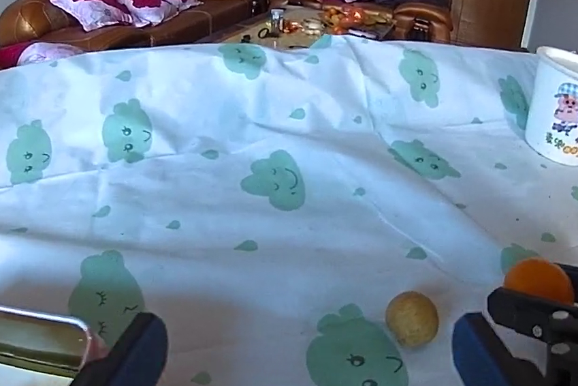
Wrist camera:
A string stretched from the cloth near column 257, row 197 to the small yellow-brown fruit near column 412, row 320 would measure 141 millimetres.
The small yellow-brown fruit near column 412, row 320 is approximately 23 millimetres in width.
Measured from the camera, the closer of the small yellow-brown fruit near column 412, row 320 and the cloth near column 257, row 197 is the small yellow-brown fruit.
